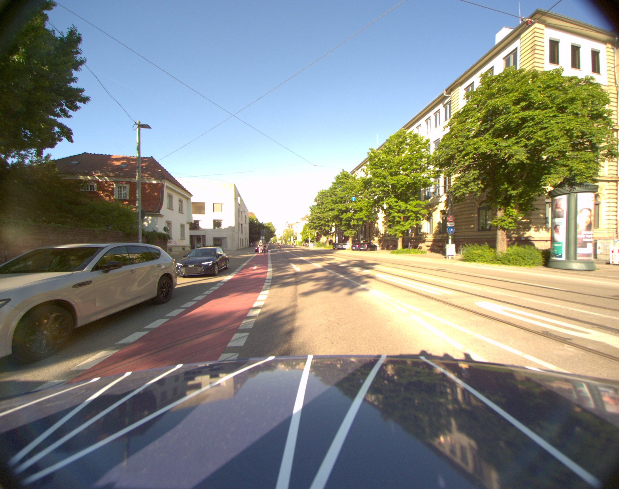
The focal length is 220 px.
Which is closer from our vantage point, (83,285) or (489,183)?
(83,285)

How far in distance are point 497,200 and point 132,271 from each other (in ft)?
64.5

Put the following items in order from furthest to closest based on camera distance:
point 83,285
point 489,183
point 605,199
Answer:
point 605,199
point 489,183
point 83,285

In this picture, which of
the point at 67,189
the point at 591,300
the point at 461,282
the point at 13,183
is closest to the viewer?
the point at 591,300

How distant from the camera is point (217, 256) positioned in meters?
11.8

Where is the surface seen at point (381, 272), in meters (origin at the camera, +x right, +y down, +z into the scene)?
(3.81, 1.37, 11.72)

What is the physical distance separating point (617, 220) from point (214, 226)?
52.8m

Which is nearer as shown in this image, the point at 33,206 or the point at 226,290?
the point at 226,290

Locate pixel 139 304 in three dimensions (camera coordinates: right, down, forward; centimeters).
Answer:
(-393, 131, 499)

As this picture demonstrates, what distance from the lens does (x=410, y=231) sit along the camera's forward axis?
27.9 meters

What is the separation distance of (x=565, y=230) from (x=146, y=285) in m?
18.6

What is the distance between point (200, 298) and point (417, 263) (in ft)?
48.4

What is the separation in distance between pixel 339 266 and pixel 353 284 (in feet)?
20.0

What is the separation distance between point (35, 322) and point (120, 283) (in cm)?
155

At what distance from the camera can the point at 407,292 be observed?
701 cm

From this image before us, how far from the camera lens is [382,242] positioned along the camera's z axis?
4106cm

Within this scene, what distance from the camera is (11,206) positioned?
1015cm

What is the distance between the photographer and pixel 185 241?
28191 mm

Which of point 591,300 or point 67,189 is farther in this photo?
point 67,189

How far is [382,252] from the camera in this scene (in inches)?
1258

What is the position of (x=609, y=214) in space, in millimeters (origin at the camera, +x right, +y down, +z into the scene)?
(26119, -2850, 19003)

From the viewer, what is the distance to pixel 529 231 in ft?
58.3

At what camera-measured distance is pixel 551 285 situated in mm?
8272
